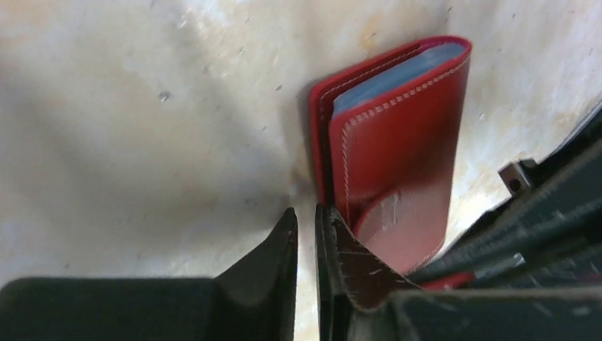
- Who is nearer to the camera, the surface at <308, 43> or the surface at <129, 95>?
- The surface at <129, 95> is nearer the lens.
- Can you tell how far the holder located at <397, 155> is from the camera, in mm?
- The depth is 147 mm.
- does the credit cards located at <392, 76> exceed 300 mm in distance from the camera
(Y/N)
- N
